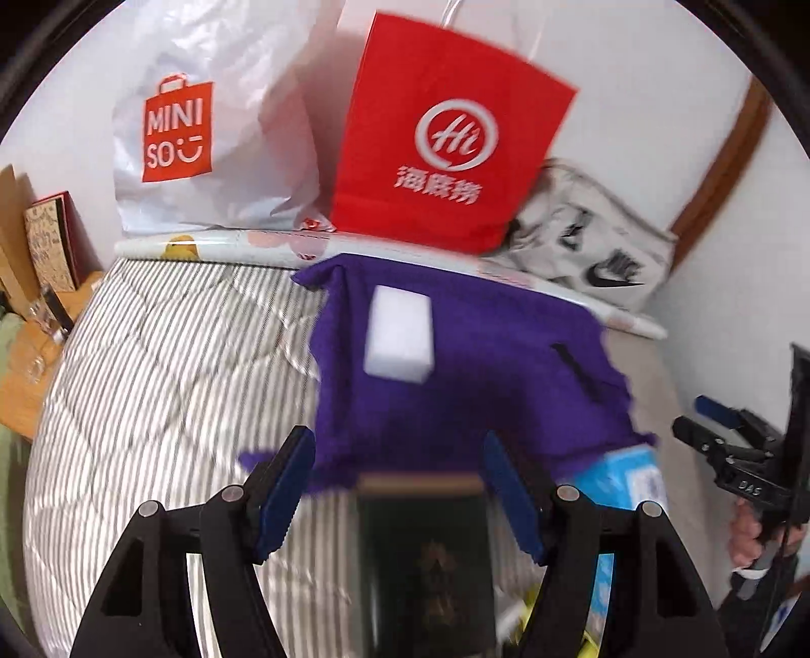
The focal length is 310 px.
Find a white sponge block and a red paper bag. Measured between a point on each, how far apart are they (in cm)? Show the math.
White sponge block: pixel (400, 323), depth ≈ 26.2 cm
Red paper bag: pixel (451, 126), depth ≈ 25.5 cm
Gap in the image plane ≈ 21.2 cm
Depth gap = 26.2 - 25.5 = 0.7 cm
Straight-line distance = sqrt(gap in the image plane^2 + depth gap^2) = sqrt(21.2^2 + 0.7^2) = 21.2 cm
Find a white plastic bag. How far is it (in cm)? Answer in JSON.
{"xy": [577, 236], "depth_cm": 36.2}
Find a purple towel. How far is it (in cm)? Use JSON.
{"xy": [524, 368], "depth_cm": 32.2}
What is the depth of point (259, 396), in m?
0.23
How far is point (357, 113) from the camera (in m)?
0.24
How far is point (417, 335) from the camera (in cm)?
26.0
